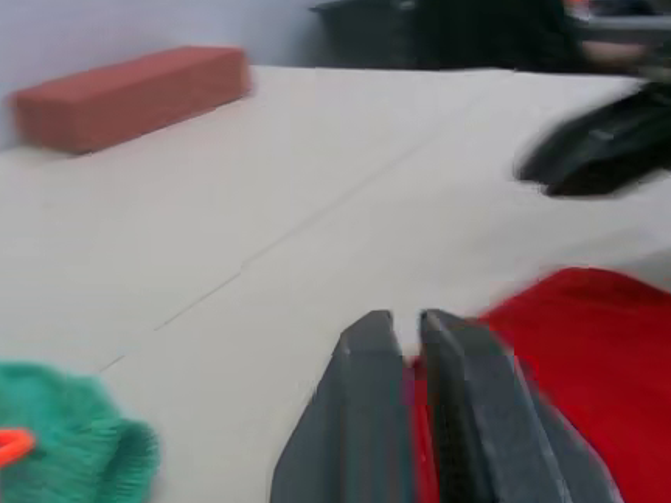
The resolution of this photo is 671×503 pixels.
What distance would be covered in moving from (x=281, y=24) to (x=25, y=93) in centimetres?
37.9

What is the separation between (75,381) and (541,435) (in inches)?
8.71

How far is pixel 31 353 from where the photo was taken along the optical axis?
0.28 metres

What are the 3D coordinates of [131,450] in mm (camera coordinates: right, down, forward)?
(-68, 66, 200)

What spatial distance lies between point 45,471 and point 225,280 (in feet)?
0.51

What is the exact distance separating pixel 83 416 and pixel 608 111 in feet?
0.78

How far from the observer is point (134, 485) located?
0.630 ft

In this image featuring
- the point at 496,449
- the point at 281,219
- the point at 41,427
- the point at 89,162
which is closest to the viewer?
the point at 496,449

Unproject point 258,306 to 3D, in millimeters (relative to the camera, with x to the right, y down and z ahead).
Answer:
(-39, 27, 304)

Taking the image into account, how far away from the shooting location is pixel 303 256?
34.8 centimetres

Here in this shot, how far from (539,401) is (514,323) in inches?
8.08

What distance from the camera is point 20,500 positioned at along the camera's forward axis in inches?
7.19

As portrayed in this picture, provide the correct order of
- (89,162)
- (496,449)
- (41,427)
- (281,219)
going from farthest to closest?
1. (89,162)
2. (281,219)
3. (41,427)
4. (496,449)

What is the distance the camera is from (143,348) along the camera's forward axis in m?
0.28

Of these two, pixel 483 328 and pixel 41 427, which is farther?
pixel 41 427

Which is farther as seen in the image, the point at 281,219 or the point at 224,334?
the point at 281,219

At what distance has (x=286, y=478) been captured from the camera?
0.215ft

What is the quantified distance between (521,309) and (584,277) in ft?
0.14

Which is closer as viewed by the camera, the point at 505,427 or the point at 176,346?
the point at 505,427

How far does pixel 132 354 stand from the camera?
0.27 metres

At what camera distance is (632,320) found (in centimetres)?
26.1

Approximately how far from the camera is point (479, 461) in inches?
2.44

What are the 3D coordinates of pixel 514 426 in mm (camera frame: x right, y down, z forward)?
(19, 19, 65)
